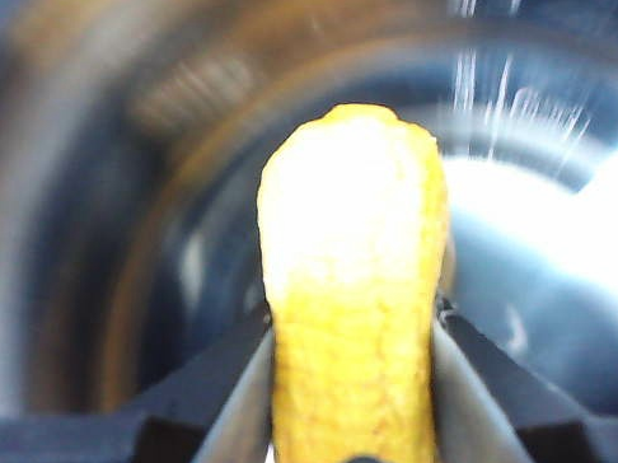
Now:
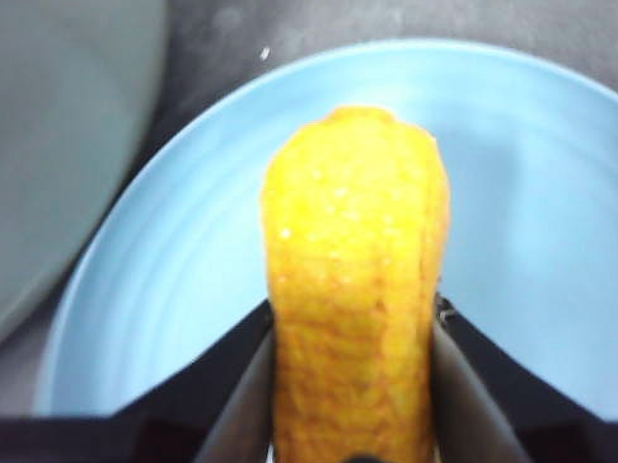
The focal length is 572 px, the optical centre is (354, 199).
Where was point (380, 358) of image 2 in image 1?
moved
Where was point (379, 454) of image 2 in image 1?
moved
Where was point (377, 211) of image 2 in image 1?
moved
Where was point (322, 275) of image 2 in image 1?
moved
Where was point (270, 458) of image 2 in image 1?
moved
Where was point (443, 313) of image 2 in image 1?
on the gripper
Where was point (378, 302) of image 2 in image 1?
moved
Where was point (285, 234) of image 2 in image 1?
moved
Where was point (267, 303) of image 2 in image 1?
on the gripper
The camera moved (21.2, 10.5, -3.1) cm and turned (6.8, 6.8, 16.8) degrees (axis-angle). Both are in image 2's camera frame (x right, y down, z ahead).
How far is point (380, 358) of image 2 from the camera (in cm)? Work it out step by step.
In image 1: it moved, so can't triangulate
Estimated depth: about 9.9 cm
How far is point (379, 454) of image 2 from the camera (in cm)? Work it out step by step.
In image 1: it moved, so can't triangulate
Estimated depth: about 9.8 cm
